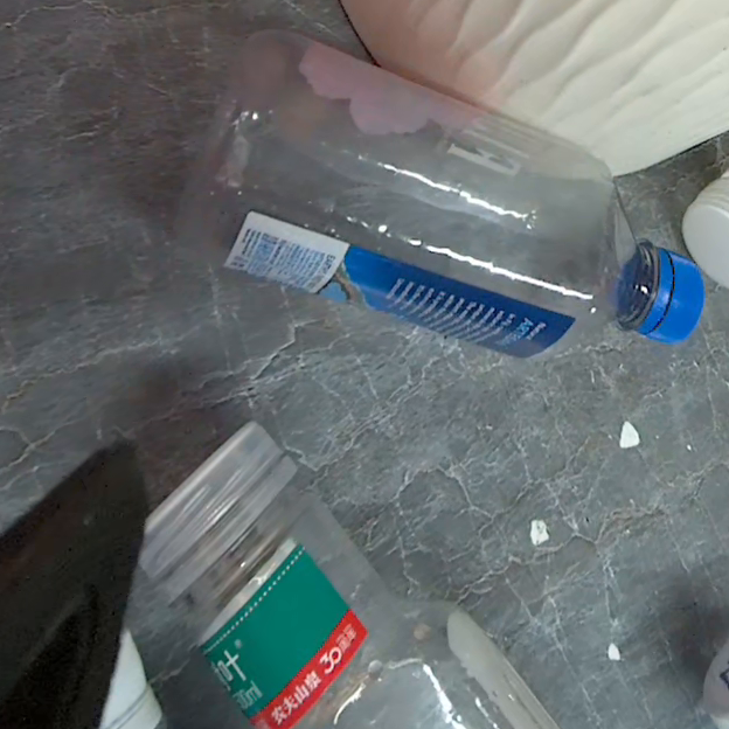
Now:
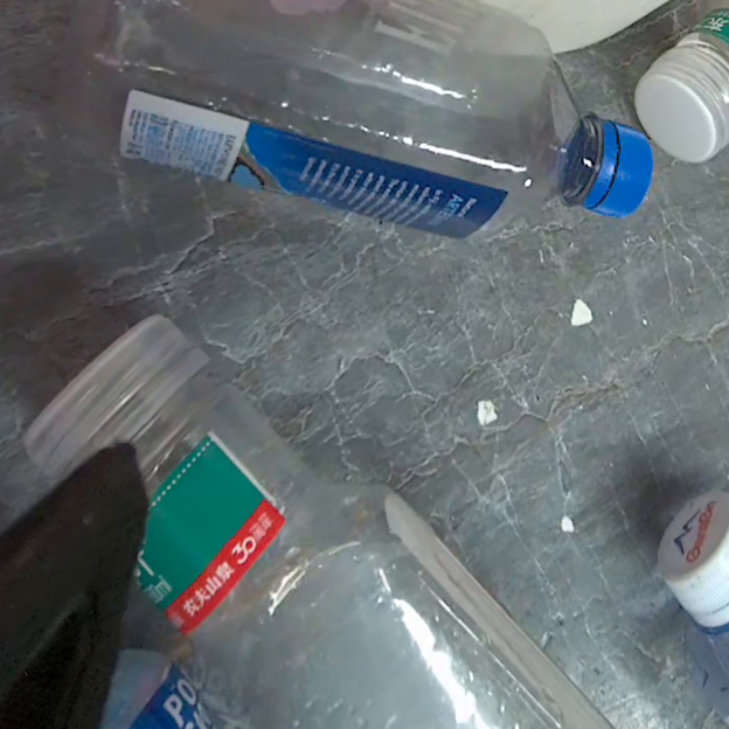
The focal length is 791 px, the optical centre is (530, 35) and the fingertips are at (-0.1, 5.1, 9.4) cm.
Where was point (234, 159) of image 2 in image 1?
[329, 276]
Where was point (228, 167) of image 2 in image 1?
[321, 283]
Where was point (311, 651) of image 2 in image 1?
out of view
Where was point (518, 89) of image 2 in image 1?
[577, 213]
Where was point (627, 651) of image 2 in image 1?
out of view
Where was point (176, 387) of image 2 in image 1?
[271, 497]
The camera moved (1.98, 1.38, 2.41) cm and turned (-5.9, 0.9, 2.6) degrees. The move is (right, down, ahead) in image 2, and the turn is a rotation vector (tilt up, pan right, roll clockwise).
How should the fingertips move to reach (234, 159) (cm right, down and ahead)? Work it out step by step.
Match in image 1: (329, 276)
Lens distortion: small
With the camera's turn undone = (329, 276) rotated by (5.9, -0.9, -2.6) degrees = (330, 199)
Disparity in x = 330 - 234 = 96 px
Pixels from centre = 330 - 530 = -200 px
Depth = (focal length * move right - pixels from centre * move ahead) / disparity = (791 * 1.98 - (-200) * 2.41) / 96 = (1566.18 - (-482)) / 96 = 2048.18 / 96 = 21.3 cm
Right of the camera ~ -8.0 cm
Down from the camera ~ 3.1 cm
From the fingertips = (right, down, depth) - fingertips = (-8.0, 3.1, 21.3) - (-0.1, 5.1, 9.4) = (-7.9, -2.0, 11.9) cm
Between the fingers? no
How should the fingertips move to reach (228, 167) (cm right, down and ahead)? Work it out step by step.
Match in image 1: (321, 283)
Lens distortion: small
With the camera's turn undone = (321, 283) rotated by (5.9, -0.9, -2.6) degrees = (323, 206)
Disparity in x = 323 - 228 = 95 px
Pixels from centre = 323 - 530 = -207 px
Depth = (focal length * move right - pixels from centre * move ahead) / disparity = (791 * 1.98 - (-207) * 2.41) / 95 = (1566.18 - (-498.87)) / 95 = 2065.05 / 95 = 21.7 cm
Right of the camera ~ -8.4 cm
Down from the camera ~ 3.4 cm
From the fingertips = (right, down, depth) - fingertips = (-8.4, 3.4, 21.7) - (-0.1, 5.1, 9.4) = (-8.3, -1.7, 12.3) cm
Between the fingers? no
